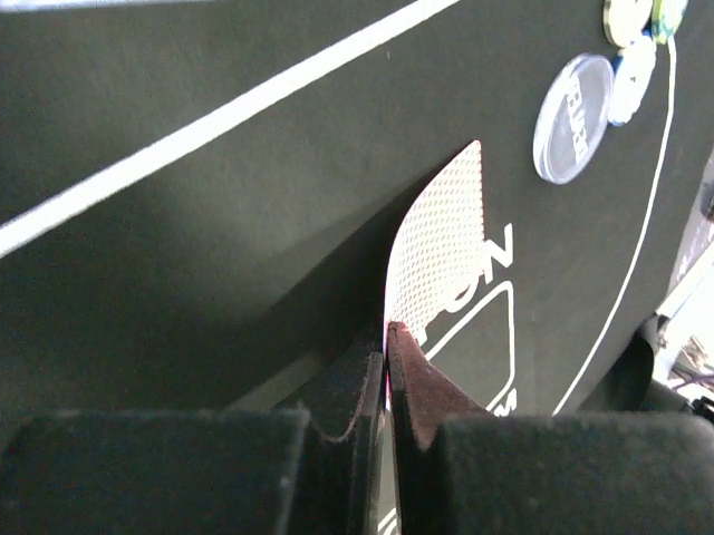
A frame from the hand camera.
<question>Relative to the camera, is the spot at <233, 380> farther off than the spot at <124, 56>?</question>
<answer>yes</answer>
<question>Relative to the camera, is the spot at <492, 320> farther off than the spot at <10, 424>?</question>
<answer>yes</answer>
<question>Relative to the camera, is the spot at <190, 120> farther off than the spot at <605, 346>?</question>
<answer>no</answer>
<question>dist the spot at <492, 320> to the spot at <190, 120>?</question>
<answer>16.8 cm</answer>
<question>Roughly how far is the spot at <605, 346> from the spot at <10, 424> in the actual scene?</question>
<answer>40.4 cm</answer>
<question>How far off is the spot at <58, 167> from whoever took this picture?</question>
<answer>8.6 cm</answer>
